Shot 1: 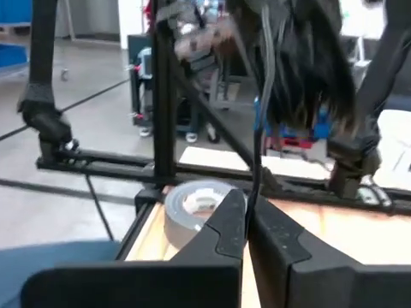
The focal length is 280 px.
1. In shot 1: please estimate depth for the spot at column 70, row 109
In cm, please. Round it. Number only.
308
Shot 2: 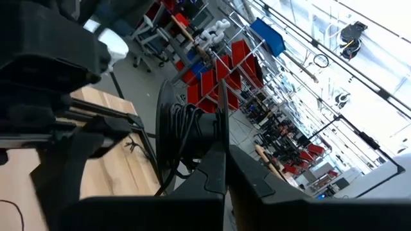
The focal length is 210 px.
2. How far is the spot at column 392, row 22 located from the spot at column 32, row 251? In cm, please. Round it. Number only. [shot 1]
74
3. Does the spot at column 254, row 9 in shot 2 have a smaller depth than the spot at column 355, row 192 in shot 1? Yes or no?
no
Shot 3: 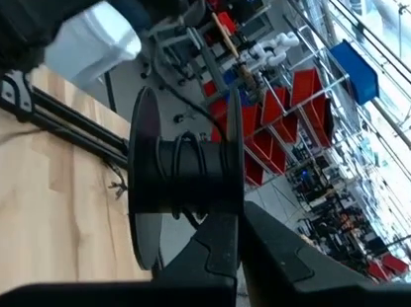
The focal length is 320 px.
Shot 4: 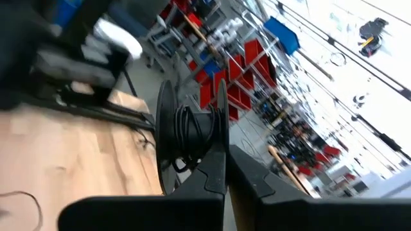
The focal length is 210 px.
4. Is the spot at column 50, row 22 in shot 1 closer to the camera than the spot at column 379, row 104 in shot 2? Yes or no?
yes
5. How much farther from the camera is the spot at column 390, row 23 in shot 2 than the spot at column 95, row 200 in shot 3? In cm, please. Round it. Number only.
239
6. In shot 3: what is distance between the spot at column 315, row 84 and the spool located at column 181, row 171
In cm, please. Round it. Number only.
319
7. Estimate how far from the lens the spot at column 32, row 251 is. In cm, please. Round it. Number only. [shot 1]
53
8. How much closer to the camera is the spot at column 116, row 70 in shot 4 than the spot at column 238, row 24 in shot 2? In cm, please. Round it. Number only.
406
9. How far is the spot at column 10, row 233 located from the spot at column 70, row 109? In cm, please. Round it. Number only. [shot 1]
192
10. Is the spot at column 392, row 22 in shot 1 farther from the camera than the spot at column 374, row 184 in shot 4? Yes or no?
no
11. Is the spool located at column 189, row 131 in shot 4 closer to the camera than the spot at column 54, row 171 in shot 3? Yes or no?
yes
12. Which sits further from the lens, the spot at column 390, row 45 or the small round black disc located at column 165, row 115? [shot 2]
spot at column 390, row 45
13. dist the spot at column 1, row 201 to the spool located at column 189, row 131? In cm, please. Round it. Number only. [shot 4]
40
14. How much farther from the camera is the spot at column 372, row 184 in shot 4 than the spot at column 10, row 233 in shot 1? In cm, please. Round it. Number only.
162
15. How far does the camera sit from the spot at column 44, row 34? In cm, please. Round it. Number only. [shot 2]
12
